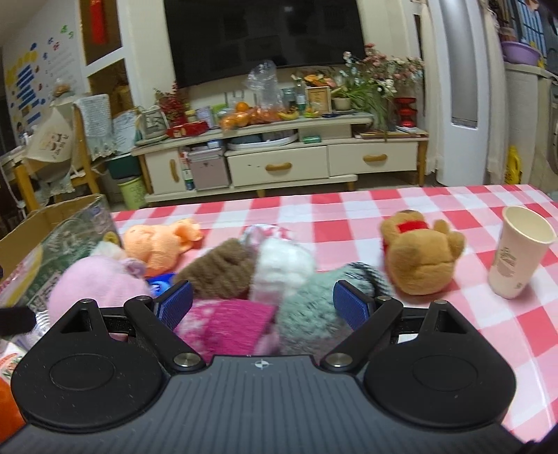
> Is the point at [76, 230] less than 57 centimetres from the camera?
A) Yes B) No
A
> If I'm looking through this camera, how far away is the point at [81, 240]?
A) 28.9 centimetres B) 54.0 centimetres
A
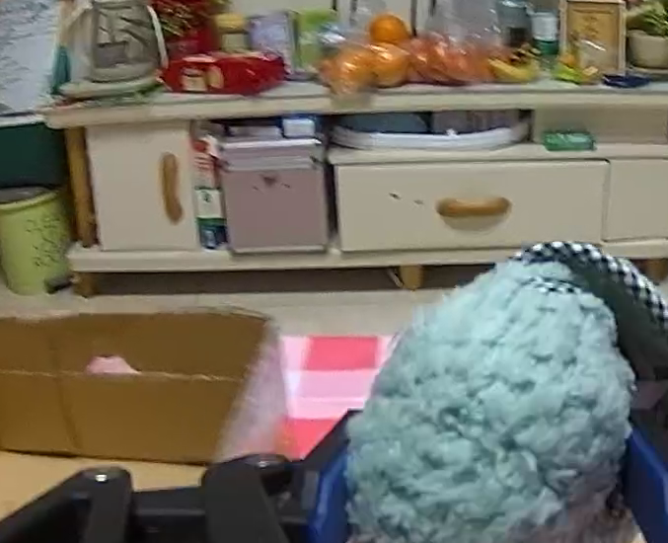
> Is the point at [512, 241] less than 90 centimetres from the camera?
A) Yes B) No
B
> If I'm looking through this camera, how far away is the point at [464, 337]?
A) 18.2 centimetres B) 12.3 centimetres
B
